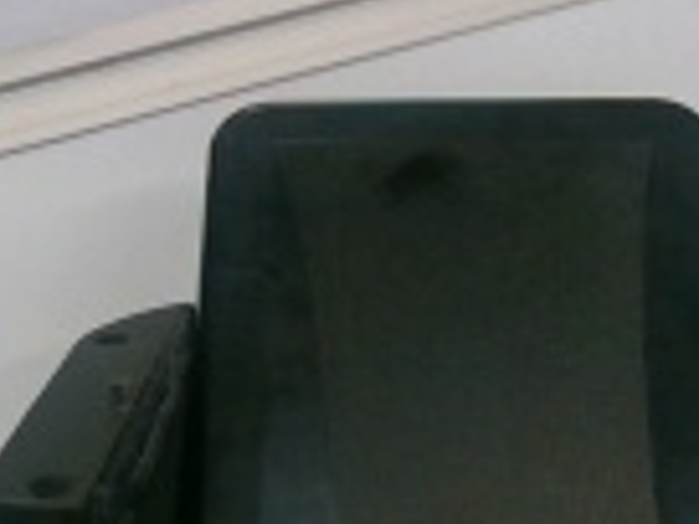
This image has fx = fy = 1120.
Prompt: Tell me which of the spot at pixel (460, 213) and the spot at pixel (388, 2) sits nearer to the lens.
(1) the spot at pixel (460, 213) (2) the spot at pixel (388, 2)
Response: (1) the spot at pixel (460, 213)

Prompt: Tell me which of the spot at pixel (151, 341) and the spot at pixel (74, 177) sits nearer to the lens.
(1) the spot at pixel (151, 341) (2) the spot at pixel (74, 177)
Response: (1) the spot at pixel (151, 341)

Prompt: Tell me which of the spot at pixel (43, 33) and the spot at pixel (213, 336) sits nearer to the lens.
(1) the spot at pixel (213, 336) (2) the spot at pixel (43, 33)
Response: (1) the spot at pixel (213, 336)

Prompt: Could you estimate how far the spot at pixel (120, 33) is from the camera?
(1) 0.074 m (2) 0.158 m
Response: (2) 0.158 m

